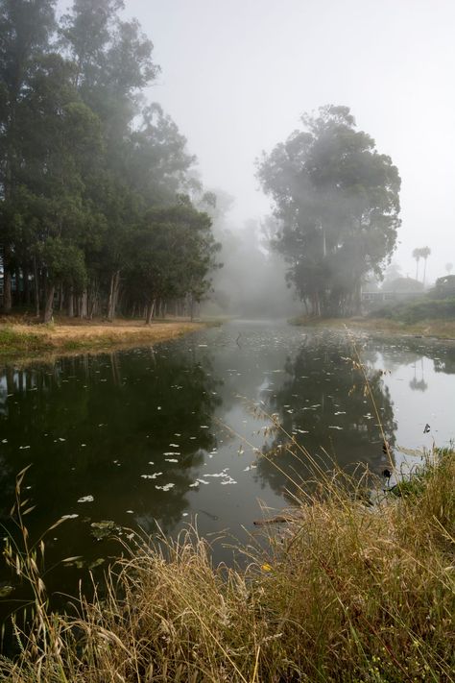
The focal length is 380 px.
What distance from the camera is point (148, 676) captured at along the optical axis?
215cm

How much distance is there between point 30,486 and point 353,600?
214 inches

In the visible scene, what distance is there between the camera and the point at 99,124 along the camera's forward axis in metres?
27.8

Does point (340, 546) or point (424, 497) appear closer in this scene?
point (340, 546)

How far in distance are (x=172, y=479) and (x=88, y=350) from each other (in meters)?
18.0

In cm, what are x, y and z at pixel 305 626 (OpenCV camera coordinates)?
(46, 169, 227)

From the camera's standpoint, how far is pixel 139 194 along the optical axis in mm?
38375

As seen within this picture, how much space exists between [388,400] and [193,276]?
103 feet

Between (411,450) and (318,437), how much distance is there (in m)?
1.84

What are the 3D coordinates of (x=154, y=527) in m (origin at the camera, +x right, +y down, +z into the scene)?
(-0.95, 2.40, 4.92)

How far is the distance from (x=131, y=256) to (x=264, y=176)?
27056 mm

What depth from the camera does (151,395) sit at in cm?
1230

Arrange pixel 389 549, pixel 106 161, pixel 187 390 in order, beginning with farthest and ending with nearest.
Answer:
pixel 106 161 → pixel 187 390 → pixel 389 549

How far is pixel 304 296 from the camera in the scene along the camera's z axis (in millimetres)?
54312

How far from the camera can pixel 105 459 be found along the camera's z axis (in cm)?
722

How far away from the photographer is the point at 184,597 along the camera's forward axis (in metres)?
2.41

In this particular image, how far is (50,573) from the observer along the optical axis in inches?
159

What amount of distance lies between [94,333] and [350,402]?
18.9m

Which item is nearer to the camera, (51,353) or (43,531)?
(43,531)

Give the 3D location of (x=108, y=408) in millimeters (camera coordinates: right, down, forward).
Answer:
(-3319, 1881, 10703)

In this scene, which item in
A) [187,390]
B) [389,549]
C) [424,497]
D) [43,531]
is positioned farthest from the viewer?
[187,390]

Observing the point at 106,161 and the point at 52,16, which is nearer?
the point at 52,16

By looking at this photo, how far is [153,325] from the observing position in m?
39.1
